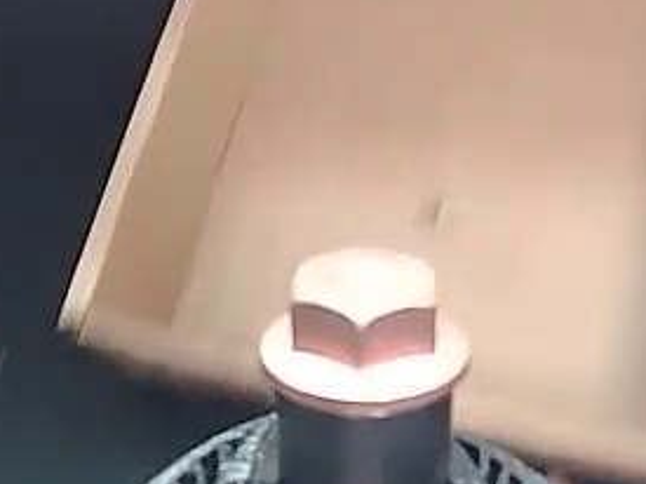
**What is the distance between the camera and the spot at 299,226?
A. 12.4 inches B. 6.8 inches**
A.

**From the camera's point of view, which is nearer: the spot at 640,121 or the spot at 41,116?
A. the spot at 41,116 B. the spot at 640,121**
B.

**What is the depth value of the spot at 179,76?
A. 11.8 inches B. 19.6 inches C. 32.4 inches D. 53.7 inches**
A.

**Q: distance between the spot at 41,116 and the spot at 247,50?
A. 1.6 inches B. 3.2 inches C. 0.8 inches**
B.

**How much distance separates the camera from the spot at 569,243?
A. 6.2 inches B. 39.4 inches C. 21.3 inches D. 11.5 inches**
D.

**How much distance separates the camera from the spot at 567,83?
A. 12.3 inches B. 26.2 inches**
A.

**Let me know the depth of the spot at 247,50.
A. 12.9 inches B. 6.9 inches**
A.

